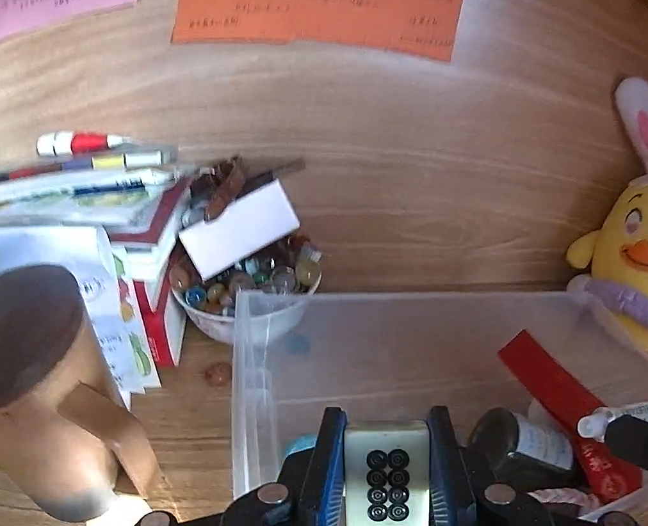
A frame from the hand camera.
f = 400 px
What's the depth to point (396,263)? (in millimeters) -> Depth: 361 mm.
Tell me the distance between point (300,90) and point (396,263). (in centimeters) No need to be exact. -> Around 18 cm.
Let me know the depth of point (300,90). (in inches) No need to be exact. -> The camera is 11 in from point (300,90).
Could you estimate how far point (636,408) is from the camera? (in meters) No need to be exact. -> Looks like 0.13 m.
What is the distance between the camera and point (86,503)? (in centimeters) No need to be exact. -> 15 cm from the camera.
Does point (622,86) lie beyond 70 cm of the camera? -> No.
